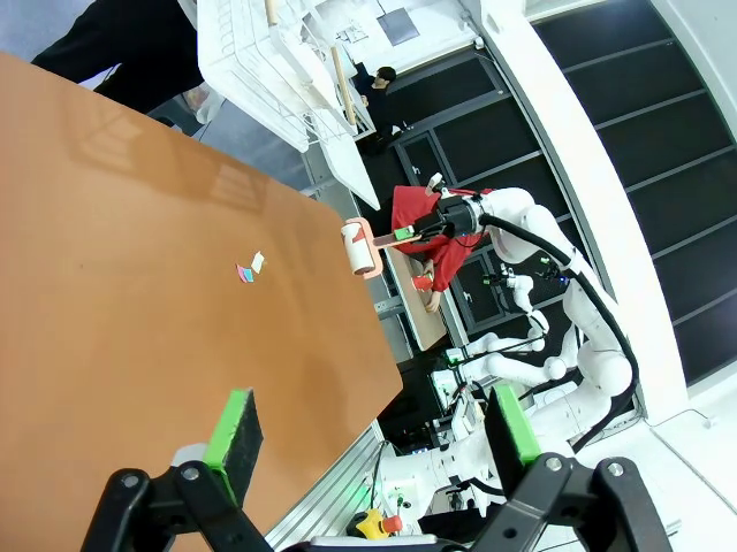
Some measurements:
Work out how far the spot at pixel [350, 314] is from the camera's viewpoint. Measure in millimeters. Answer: Approximately 1015 mm
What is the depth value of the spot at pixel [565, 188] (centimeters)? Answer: Approximately 321.1 cm
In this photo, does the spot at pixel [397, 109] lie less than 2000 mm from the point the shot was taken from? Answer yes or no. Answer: No
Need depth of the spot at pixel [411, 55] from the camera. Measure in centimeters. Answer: Approximately 354.1 cm
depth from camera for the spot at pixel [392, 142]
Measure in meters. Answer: Approximately 3.651 m
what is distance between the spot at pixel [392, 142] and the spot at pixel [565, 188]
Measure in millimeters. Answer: Approximately 1596 mm
